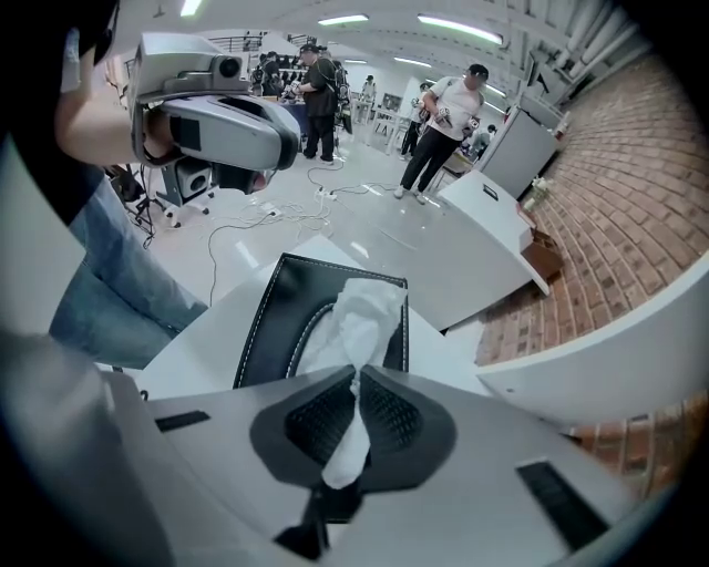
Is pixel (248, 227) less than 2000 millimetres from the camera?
yep
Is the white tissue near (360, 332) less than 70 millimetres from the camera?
nope
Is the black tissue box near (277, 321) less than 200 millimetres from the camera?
yep
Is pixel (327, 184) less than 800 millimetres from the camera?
nope
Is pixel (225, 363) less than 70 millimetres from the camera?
nope
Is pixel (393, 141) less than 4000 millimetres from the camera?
yep
